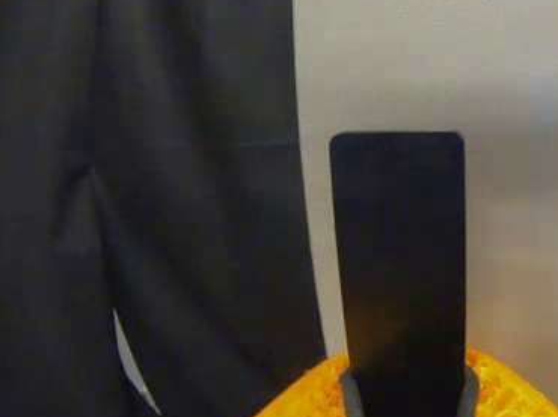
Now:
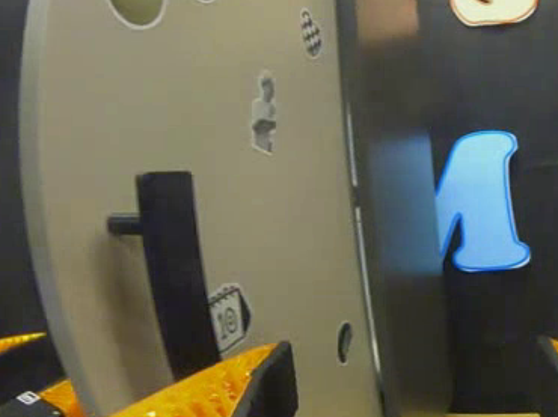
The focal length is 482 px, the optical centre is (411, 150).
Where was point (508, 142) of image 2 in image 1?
out of view
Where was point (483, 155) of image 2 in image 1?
out of view
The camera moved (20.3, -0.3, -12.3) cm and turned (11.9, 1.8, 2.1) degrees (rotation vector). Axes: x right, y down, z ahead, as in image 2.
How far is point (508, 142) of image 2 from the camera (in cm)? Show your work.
Same point in image 1: out of view, so can't triangulate
Depth ≈ 92.3 cm
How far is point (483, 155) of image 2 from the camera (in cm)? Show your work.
Same point in image 1: out of view, so can't triangulate
Depth ≈ 92.2 cm
